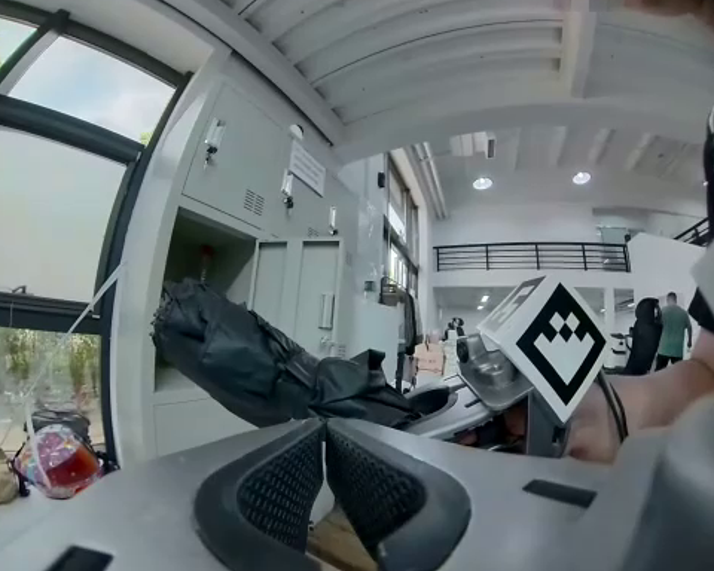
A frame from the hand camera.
(1) From the camera's point of view, is the point at (192,173) or the point at (351,124) farther away?
[A] the point at (192,173)
[B] the point at (351,124)
Solution: [B] the point at (351,124)
(2) What is the depth value of the point at (255,207)?
[A] 121.7 cm
[B] 60.5 cm
Solution: [B] 60.5 cm
(3) How far is the point at (460,131) from where the picture was taken?
[A] 299.3 cm
[B] 154.7 cm
[C] 1120.6 cm
[D] 579.1 cm
Solution: [B] 154.7 cm
(4) How far do you reckon the point at (204,341) is from the point at (255,207)?
[A] 58.1 cm
[B] 26.7 cm
Solution: [A] 58.1 cm
